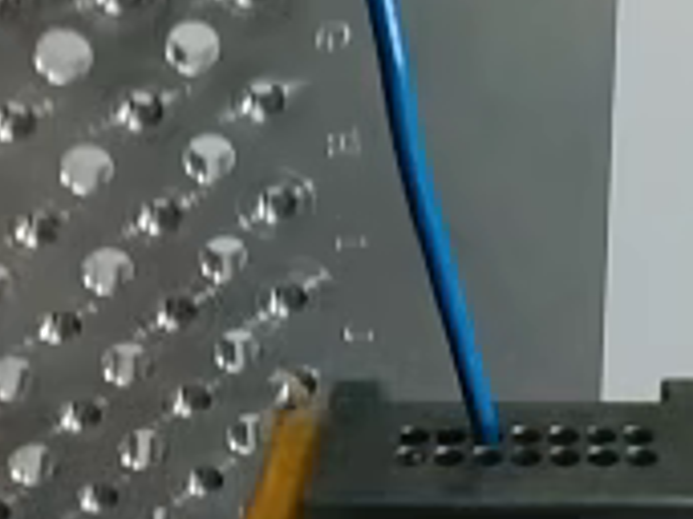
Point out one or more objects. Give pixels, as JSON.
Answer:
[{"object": "blue cable", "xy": [399, 127]}]

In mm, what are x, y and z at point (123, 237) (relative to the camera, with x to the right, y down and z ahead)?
(-38, -4, 220)

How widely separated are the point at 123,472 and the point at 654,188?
75.6 centimetres

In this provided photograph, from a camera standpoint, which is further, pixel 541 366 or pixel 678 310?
pixel 678 310

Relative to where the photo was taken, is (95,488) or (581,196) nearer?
(581,196)

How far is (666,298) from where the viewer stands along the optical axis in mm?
1002

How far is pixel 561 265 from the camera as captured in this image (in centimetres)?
23.2

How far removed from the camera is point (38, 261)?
0.22m

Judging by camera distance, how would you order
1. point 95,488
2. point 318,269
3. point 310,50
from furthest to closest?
point 95,488, point 318,269, point 310,50

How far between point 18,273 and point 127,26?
0.05 m

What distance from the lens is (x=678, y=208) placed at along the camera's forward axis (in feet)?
3.12

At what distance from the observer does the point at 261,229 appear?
0.22m

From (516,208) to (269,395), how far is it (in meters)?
0.06

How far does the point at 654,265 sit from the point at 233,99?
81.5 cm

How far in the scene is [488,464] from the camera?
11.2 centimetres

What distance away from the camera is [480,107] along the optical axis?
21.4 centimetres

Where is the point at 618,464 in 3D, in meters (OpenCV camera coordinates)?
(0.025, 0.019, 0.110)

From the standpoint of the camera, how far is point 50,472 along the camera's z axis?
242 millimetres
